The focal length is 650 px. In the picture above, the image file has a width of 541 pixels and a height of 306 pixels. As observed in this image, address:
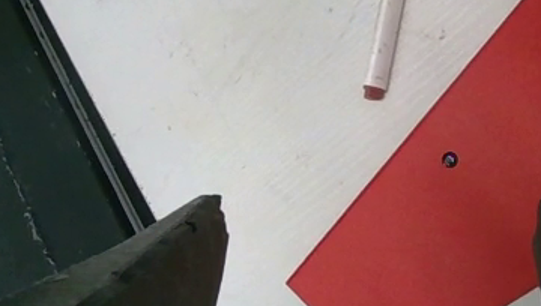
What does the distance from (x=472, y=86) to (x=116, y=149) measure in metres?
0.262

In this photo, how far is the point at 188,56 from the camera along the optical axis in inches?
17.10

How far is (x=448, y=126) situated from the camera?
1.041 feet

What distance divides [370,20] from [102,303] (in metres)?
0.301

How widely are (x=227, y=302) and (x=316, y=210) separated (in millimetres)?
80

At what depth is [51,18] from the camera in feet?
1.659

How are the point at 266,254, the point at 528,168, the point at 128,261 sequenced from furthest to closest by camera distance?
the point at 266,254 > the point at 528,168 > the point at 128,261

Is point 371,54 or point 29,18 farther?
point 29,18

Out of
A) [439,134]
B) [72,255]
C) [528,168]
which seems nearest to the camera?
[528,168]

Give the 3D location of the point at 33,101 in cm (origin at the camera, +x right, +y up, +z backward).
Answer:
(-16.9, 3.8, -50.7)

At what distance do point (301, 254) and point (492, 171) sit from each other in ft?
0.408

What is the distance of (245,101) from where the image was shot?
0.407m

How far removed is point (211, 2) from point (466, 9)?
17.1 centimetres

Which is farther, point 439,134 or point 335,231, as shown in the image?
point 335,231

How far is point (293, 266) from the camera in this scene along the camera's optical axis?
1.240 feet

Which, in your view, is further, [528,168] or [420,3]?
[420,3]

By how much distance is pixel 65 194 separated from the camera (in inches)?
18.94

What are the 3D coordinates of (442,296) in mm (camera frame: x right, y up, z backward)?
(86, -71, -315)

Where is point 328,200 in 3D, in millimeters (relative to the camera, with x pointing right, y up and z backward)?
(34, -27, -370)

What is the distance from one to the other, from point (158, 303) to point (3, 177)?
1.443 ft

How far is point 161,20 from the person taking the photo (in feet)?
1.476

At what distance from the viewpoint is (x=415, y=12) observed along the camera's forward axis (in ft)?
1.153

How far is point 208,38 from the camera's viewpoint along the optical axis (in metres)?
0.427
